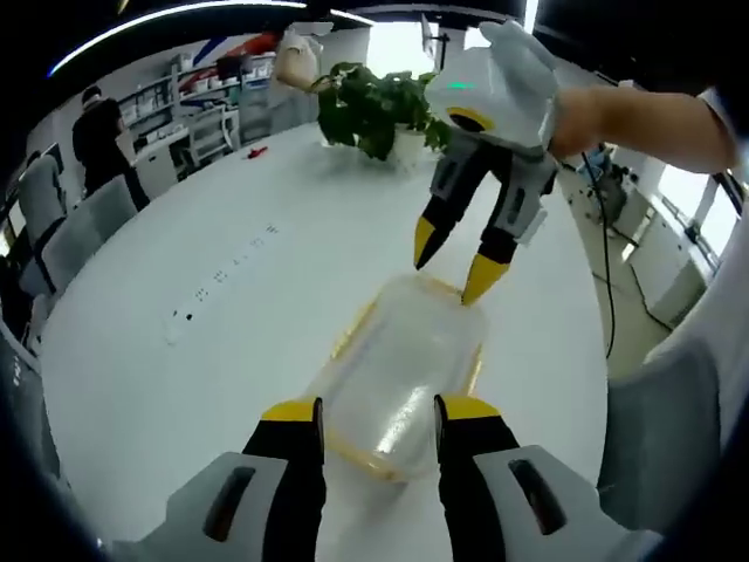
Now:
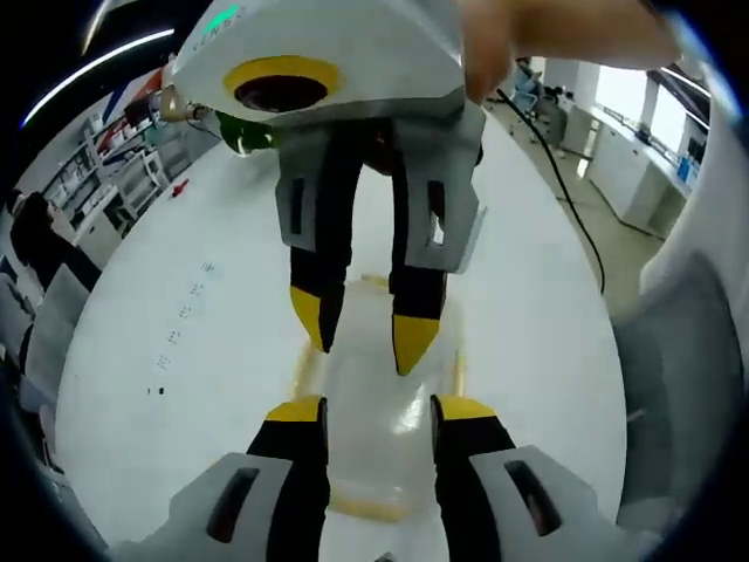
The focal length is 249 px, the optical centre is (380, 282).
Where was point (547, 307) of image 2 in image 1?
[557, 353]
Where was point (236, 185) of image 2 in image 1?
[314, 169]
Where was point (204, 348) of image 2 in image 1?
[249, 293]
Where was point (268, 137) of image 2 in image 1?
[355, 136]
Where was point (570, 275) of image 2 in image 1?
[584, 335]
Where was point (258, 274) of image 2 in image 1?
[319, 249]
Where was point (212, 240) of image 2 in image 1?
[281, 208]
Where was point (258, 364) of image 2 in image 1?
[298, 322]
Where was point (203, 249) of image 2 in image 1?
[270, 212]
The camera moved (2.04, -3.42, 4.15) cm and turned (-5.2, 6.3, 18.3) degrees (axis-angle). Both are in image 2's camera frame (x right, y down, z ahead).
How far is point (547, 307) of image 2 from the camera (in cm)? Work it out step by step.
Match in image 1: (557, 353)
Lens distortion: too large to triangulate
Depth ≈ 25.6 cm
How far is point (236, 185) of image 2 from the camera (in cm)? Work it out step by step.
Match in image 1: (314, 169)
Lens distortion: too large to triangulate
Depth ≈ 49.7 cm
